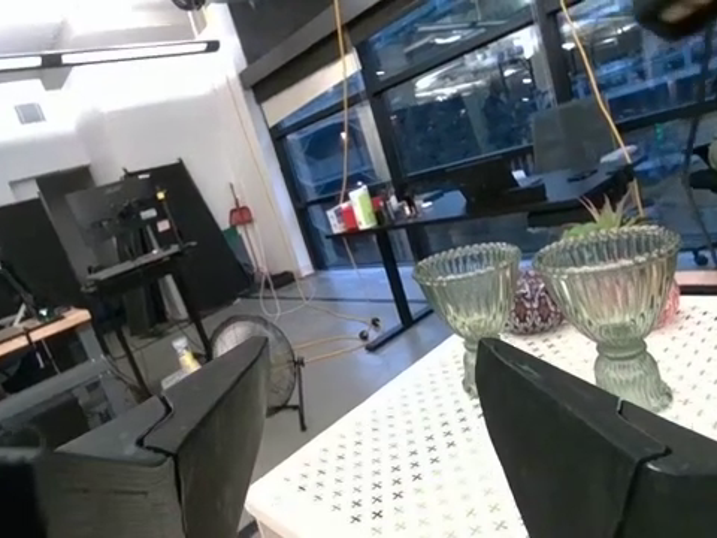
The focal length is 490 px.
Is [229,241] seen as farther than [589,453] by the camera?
Yes

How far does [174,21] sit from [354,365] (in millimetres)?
3601

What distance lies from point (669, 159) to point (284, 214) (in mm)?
3319

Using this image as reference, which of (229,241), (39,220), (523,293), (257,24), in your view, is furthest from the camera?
(229,241)

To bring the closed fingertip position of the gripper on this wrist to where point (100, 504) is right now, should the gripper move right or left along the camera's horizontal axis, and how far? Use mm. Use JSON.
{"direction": "left", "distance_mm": 26}

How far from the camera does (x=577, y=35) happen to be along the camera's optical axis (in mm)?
2981

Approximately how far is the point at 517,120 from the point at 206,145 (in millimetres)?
2915

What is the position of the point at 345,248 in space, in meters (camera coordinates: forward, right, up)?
(4.754, -0.132, 0.197)

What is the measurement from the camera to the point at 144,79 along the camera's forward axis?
4341 millimetres

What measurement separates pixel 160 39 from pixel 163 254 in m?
2.41

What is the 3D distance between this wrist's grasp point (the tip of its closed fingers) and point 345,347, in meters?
3.23

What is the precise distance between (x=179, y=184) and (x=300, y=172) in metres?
1.18

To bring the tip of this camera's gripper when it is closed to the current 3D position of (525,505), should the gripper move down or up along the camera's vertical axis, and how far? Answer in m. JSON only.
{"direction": "down", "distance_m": 0.022}

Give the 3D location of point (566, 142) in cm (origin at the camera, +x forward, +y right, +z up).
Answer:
(305.2, 127.3, 77.5)

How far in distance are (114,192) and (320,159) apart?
203.7 centimetres

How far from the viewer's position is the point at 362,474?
29.0cm

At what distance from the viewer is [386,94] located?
391.4 cm

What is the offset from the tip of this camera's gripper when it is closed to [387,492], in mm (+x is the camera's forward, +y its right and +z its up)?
(158, 13, -104)

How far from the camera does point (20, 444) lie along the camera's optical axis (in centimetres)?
229.4

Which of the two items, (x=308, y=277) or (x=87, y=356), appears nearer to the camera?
(x=87, y=356)

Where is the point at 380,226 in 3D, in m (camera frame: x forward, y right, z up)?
(2.819, 0.120, 0.246)

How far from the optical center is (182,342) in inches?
137.88

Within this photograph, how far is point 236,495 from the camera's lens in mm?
81

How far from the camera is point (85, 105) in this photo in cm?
410.6

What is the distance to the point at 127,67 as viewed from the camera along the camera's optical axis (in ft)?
13.97

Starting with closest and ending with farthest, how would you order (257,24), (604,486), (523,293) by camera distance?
(604,486) → (523,293) → (257,24)

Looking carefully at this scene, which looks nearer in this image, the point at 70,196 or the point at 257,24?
the point at 70,196
